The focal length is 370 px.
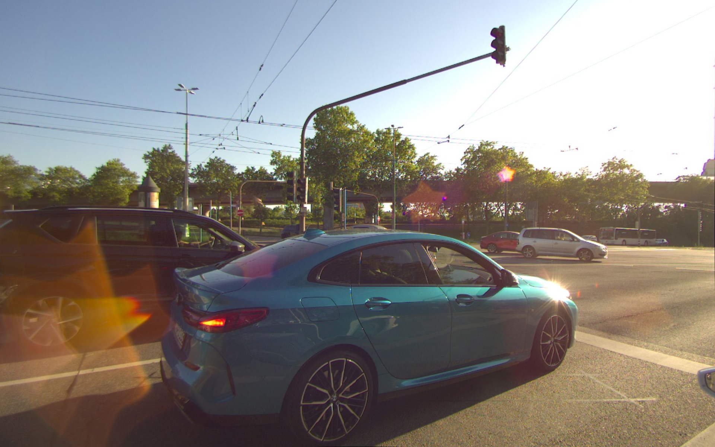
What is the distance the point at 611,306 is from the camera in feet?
22.9

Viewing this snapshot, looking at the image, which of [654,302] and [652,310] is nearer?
[652,310]

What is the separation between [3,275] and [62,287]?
57 cm

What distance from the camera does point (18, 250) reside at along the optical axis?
4050mm

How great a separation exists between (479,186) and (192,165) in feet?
182

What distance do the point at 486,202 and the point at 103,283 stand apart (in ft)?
225

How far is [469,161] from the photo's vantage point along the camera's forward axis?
73551 millimetres

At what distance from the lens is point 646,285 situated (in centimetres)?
985

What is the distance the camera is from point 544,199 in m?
65.3

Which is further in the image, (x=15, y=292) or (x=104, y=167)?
(x=104, y=167)

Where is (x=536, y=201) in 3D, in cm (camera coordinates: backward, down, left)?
(-6625, -423, -3174)

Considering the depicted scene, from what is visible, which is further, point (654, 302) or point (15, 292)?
point (654, 302)

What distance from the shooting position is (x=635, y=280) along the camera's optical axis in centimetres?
1070

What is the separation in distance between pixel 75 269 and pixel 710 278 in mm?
15877

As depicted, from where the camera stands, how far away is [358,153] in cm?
4707

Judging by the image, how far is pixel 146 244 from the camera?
4.83 m

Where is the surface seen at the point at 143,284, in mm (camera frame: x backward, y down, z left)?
(-4618, 700, 2726)

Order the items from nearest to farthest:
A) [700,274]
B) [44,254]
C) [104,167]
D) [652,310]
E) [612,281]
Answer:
[44,254], [652,310], [612,281], [700,274], [104,167]

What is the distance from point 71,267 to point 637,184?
97.6 meters

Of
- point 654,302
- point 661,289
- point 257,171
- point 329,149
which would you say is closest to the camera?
point 654,302

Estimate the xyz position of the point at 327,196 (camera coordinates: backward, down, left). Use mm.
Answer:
(-50611, -3932, 4560)

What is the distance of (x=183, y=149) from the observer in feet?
117

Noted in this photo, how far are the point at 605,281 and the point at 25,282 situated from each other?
12.6m
